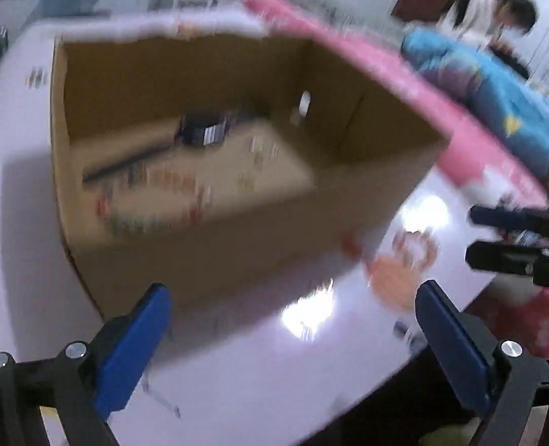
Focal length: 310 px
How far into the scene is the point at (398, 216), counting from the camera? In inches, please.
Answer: About 13.1 in.
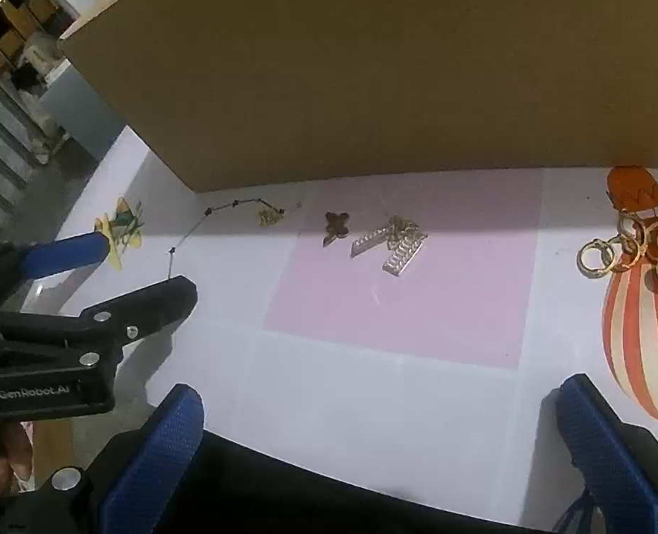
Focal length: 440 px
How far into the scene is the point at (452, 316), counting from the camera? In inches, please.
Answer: About 5.2 in.
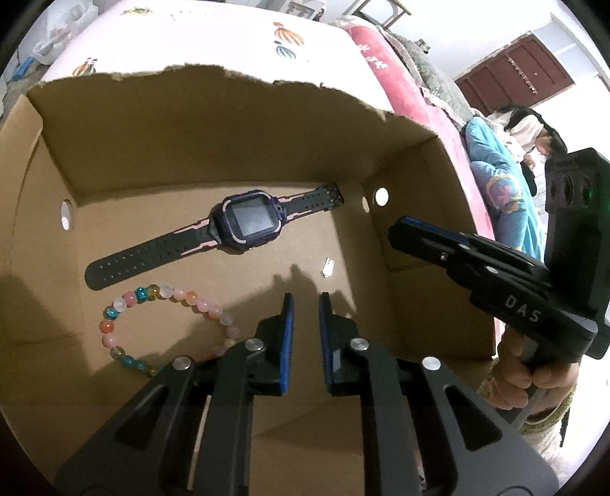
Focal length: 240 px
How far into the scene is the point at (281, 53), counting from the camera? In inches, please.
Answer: About 10.9 in.
